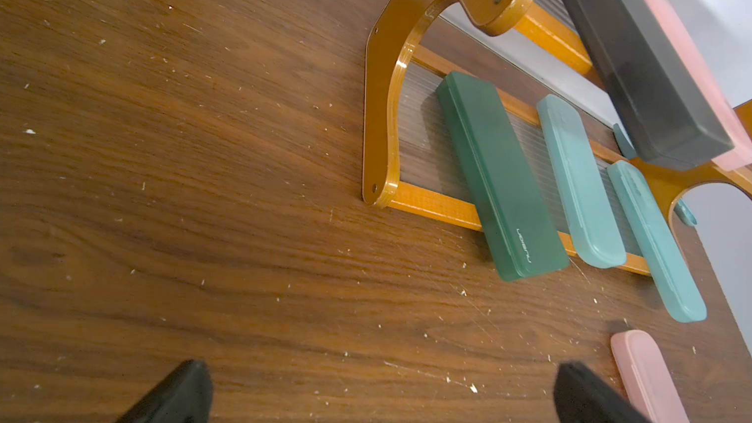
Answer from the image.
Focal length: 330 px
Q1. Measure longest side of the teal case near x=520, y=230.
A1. approximately 0.192 m

